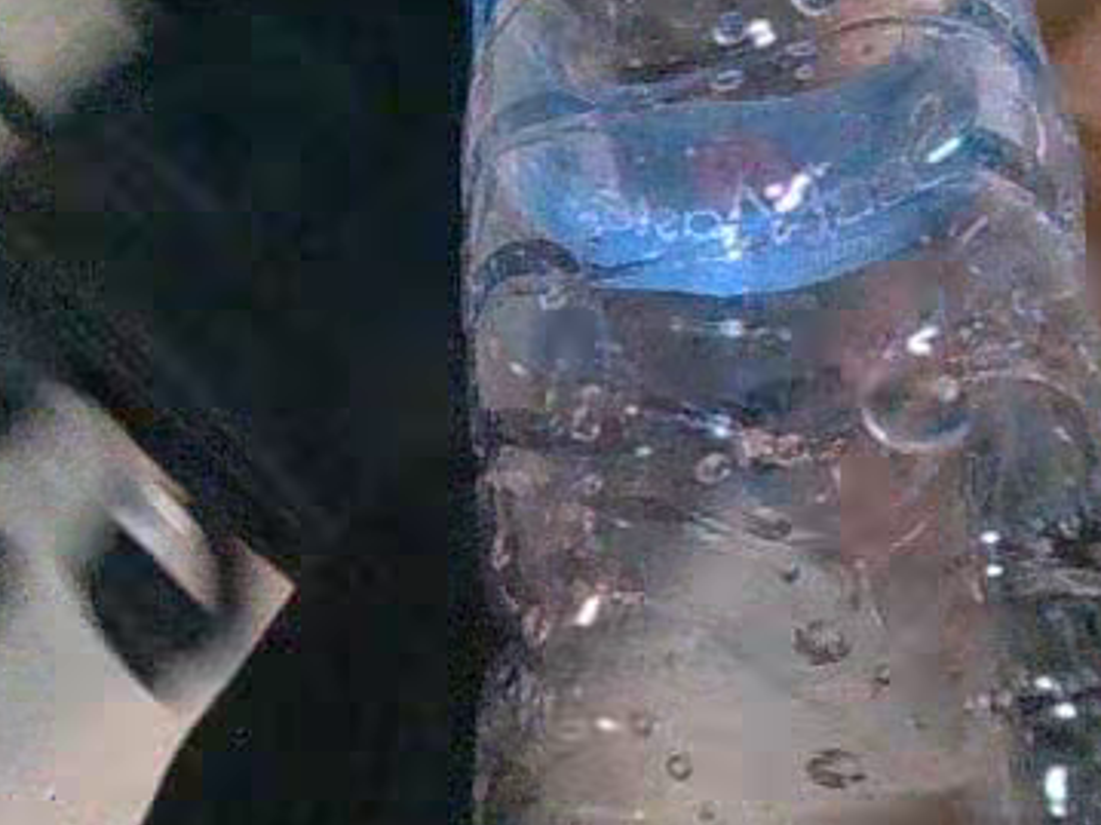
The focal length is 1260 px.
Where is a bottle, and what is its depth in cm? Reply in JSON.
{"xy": [777, 427], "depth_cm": 7.7}
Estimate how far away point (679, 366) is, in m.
0.081
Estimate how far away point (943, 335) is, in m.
0.077
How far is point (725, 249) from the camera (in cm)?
8.4
